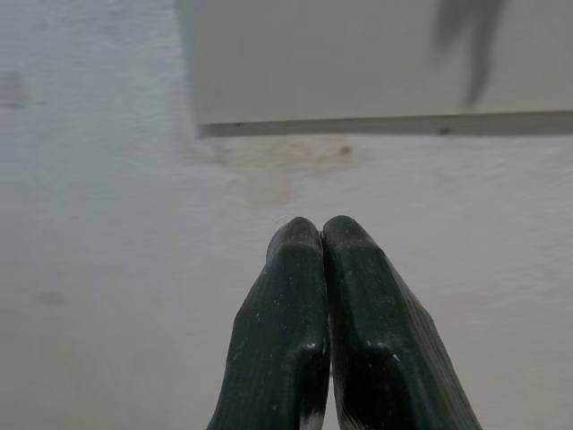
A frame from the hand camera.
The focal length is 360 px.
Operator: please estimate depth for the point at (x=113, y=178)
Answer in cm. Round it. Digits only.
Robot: 26
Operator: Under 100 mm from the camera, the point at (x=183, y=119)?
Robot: no
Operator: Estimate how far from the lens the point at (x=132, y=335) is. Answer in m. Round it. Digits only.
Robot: 0.33
